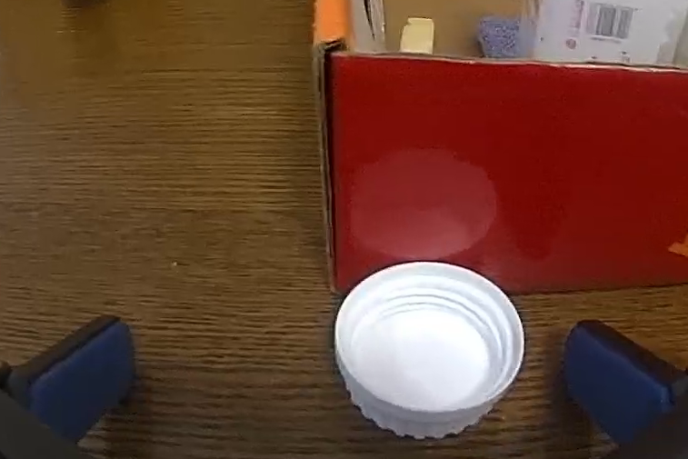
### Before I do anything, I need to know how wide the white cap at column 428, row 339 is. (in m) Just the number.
0.040

